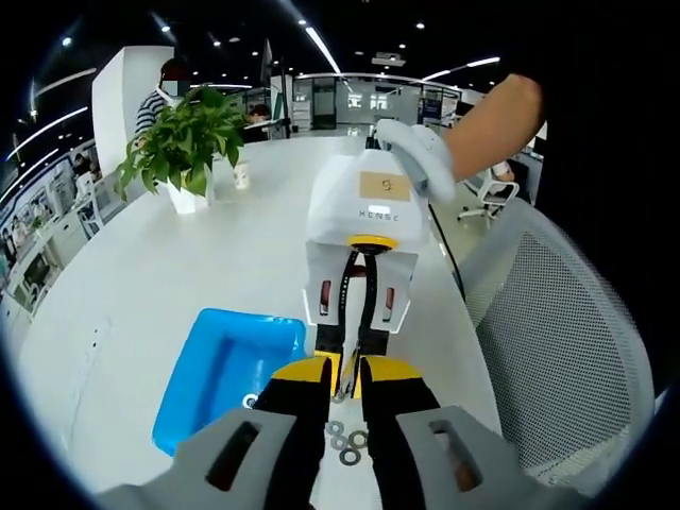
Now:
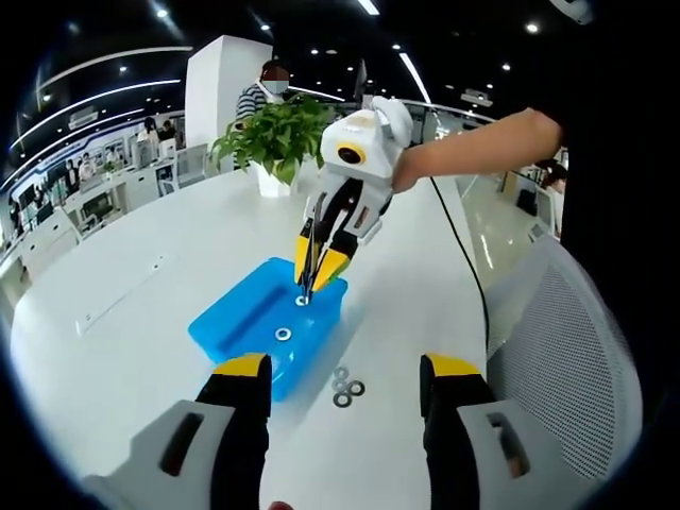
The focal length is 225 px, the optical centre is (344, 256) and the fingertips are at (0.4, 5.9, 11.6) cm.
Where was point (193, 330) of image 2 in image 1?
[158, 439]
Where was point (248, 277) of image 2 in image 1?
[188, 342]
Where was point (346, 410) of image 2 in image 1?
[358, 467]
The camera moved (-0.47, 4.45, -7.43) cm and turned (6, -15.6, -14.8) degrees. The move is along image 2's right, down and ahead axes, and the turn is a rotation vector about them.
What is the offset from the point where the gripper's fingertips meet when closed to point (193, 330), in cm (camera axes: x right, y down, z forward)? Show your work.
Same point in image 1: (158, 439)
Lens distortion: too large to triangulate
Depth by eye ~ 19.2 cm
Right of the camera ~ -16.2 cm
Down from the camera ~ 8.0 cm
From the fingertips = (right, down, depth) - fingertips = (-16.2, 8.0, 19.2) - (0.4, 5.9, 11.6) = (-16.6, 2.1, 7.6) cm
Between the fingers? no
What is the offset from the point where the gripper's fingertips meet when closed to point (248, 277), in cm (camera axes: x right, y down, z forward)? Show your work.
Same point in image 1: (188, 342)
Lens distortion: too large to triangulate
Depth by eye ~ 27.0 cm
Right of the camera ~ -12.4 cm
Down from the camera ~ 2.8 cm
From the fingertips = (right, down, depth) - fingertips = (-12.4, 2.8, 27.0) - (0.4, 5.9, 11.6) = (-12.8, -3.1, 15.4) cm
Between the fingers? no
